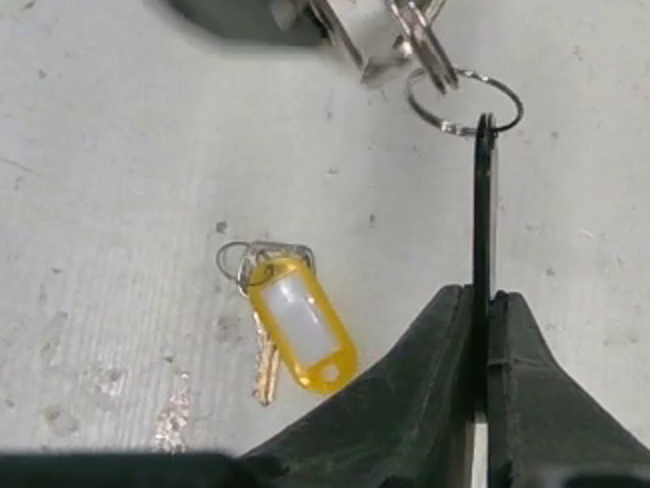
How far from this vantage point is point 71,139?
304 mm

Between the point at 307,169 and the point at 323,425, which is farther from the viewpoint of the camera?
the point at 307,169

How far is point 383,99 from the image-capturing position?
310 millimetres

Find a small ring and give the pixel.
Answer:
(467, 103)

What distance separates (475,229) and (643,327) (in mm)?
73

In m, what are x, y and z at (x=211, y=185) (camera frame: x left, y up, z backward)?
(0.036, 0.020, -0.304)

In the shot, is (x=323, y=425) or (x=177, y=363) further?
(x=177, y=363)

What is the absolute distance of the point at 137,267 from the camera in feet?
0.983

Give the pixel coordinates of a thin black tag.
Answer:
(483, 209)

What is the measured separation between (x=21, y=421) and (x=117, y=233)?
64mm

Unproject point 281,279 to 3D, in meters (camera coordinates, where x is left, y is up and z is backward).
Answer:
(0.013, -0.011, -0.297)

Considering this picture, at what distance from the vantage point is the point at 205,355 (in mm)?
297

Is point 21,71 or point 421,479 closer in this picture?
point 421,479

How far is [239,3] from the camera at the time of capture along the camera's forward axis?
31.2 cm

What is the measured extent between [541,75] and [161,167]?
138 millimetres

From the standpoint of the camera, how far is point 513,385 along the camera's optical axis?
97mm

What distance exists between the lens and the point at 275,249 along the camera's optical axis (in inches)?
11.85

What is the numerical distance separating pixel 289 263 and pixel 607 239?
4.51 inches

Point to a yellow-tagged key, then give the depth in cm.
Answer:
[299, 319], 29.6 cm

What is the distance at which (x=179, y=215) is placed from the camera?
0.991 feet
